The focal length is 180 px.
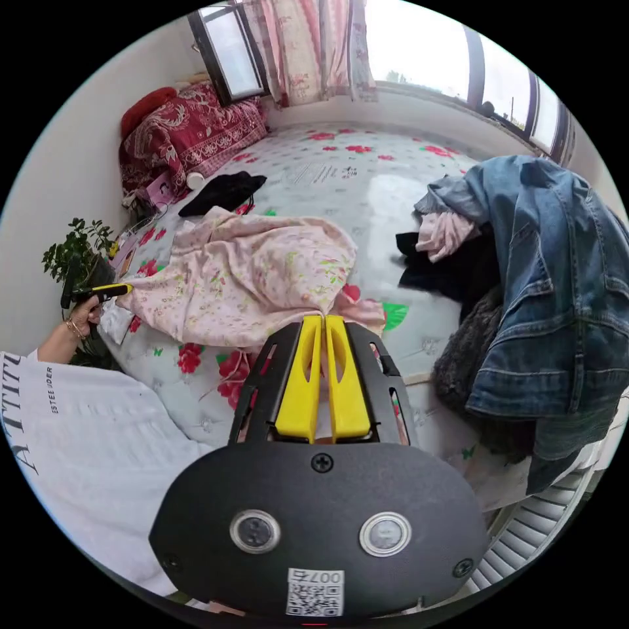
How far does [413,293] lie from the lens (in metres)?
0.359

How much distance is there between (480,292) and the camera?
0.282 meters

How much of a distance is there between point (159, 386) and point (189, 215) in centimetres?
71.4

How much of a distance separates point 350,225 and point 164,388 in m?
0.650

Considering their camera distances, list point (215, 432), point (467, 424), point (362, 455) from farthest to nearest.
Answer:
point (215, 432) > point (467, 424) > point (362, 455)

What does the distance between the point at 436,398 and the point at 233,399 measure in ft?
1.269

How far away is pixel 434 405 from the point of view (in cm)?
27.1

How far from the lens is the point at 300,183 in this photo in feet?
1.940

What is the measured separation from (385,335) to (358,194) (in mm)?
488

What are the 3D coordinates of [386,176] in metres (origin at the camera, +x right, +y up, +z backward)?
(0.276, 0.570, -0.561)

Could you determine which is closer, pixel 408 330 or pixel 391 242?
pixel 408 330

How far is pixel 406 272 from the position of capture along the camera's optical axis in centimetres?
37.0

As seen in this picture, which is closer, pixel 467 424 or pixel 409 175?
pixel 467 424

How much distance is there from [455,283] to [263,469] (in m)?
0.452

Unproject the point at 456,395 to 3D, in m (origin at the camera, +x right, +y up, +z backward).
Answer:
(0.232, -0.121, -0.239)

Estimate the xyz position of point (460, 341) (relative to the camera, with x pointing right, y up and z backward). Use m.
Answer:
(0.257, -0.034, -0.267)

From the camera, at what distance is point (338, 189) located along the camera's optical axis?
0.545 meters

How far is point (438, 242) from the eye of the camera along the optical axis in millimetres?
322

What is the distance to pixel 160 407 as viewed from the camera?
31.1 centimetres

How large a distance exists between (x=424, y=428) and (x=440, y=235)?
0.388 m

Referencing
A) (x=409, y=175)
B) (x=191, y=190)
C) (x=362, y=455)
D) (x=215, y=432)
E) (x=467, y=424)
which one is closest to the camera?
(x=362, y=455)

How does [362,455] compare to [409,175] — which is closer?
[362,455]

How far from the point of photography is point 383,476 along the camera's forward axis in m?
0.040
